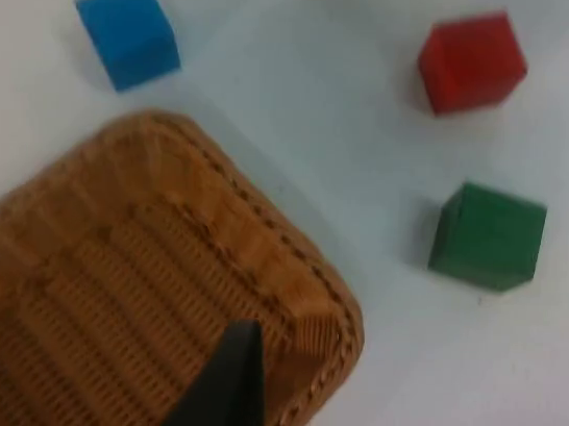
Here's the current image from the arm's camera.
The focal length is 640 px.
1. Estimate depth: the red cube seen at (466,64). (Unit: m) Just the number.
0.408
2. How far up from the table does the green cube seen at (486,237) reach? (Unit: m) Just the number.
0.048
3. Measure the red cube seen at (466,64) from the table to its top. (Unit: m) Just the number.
0.048
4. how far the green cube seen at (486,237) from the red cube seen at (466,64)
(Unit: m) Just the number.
0.114
